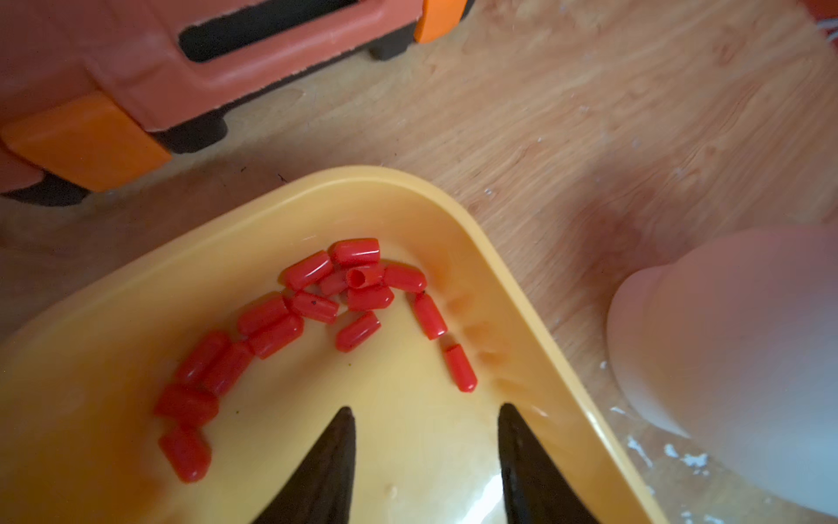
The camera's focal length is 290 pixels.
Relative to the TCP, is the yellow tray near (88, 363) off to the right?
No.
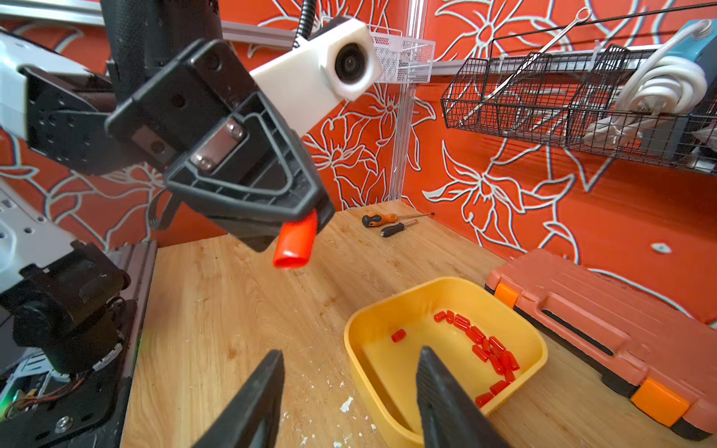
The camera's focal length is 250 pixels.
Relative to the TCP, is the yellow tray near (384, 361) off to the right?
Yes.
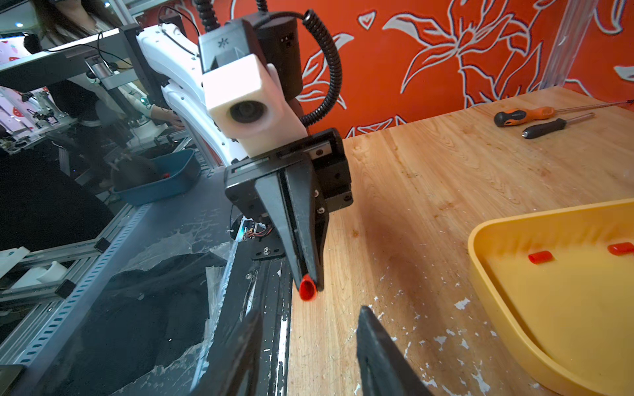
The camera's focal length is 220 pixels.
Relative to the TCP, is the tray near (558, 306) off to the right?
Yes.
